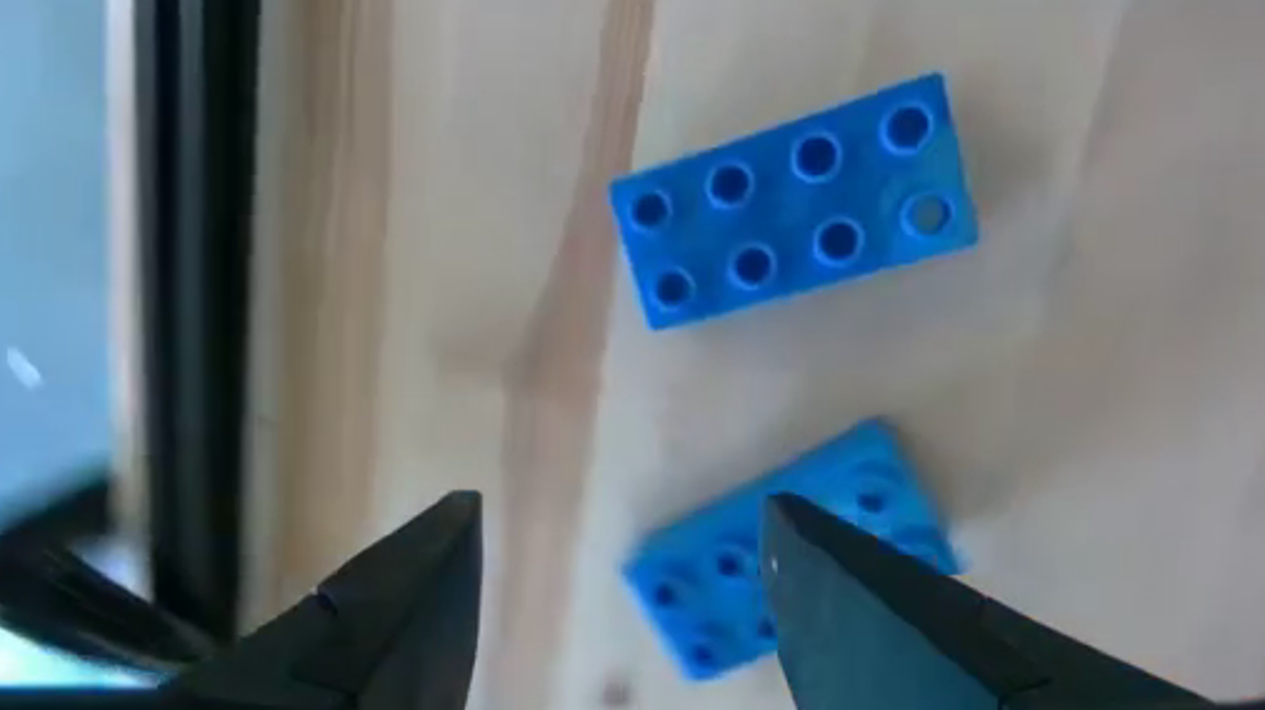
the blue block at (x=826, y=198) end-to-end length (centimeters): 6.2
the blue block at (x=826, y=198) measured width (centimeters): 3.1
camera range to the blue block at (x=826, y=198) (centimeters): 15.2
